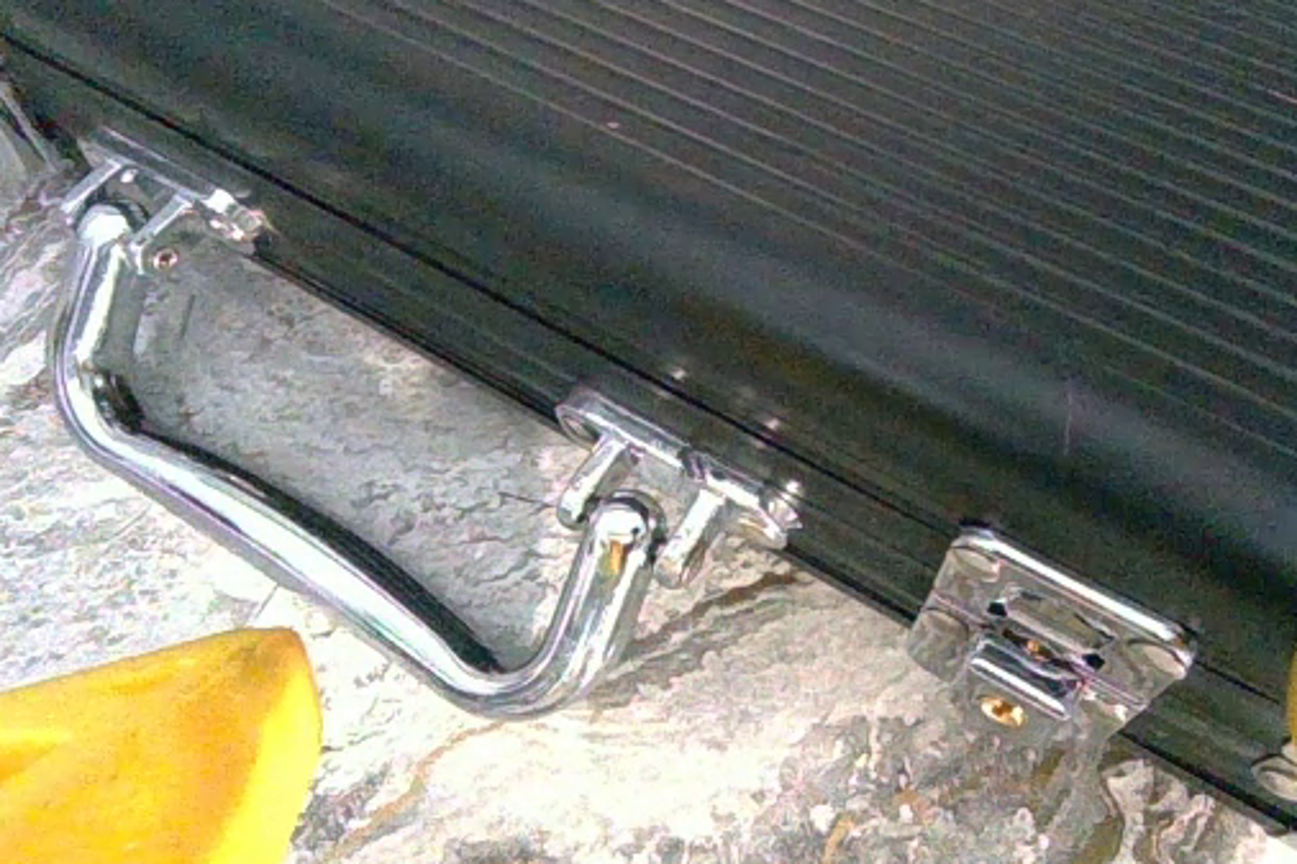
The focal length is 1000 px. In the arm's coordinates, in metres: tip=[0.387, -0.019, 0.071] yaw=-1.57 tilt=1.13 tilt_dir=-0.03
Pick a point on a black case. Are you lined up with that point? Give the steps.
Black case: at (872, 62)
Where the gripper would land, going straight down: (787, 809)
Error right in the picture ≈ 0.008 m
Error up in the picture ≈ 0.071 m
Picture right, in the arm's axes = (cos(yaw), sin(yaw)) = (cos(-1.57), sin(-1.57)) = (0.001, -1.000)
Picture up, in the arm's axes = (-sin(yaw), cos(yaw)) = (1.000, 0.001)
Move = error right × picture right + error up × picture up = 0.008 × (0.001, -1.000) + 0.071 × (1.000, 0.001) = (0.071, -0.008) m
New position = tip + move = (0.387, -0.019) + (0.071, -0.008) = (0.458, -0.027) m
Distance to move = √(0.071² + (-0.008)²) = 0.071 m
Lined up (within 0.02 m)? 0.071 ≥ 0.02, so no
